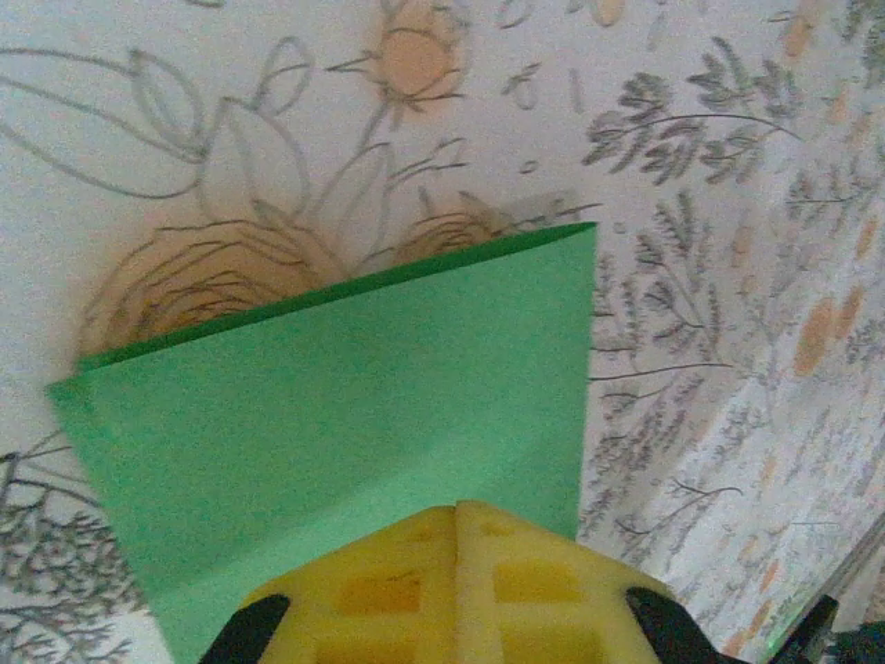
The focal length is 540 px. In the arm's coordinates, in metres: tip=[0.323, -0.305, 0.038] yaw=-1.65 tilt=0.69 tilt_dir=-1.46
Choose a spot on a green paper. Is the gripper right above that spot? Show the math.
Green paper: at (346, 401)
Going straight down, the gripper lands at: (402, 486)
Gap right in the image ≈ -0.011 m
Gap up in the image ≈ 0.022 m
Image right, in the arm's axes = (cos(yaw), sin(yaw)) = (cos(-1.65), sin(-1.65)) = (-0.079, -0.997)
Image up, in the arm's axes = (-sin(yaw), cos(yaw)) = (0.997, -0.079)
Move = gap right · image right + gap up · image up = -0.011 · (-0.079, -0.997) + 0.022 · (0.997, -0.079) = (0.023, 0.009) m
Target = tip + move = (0.323, -0.305) + (0.023, 0.009) = (0.346, -0.296) m
Distance to move = √(0.023² + 0.009²) = 0.025 m
Lined up (within 0.02 m)? 0.025 ≥ 0.02, so no
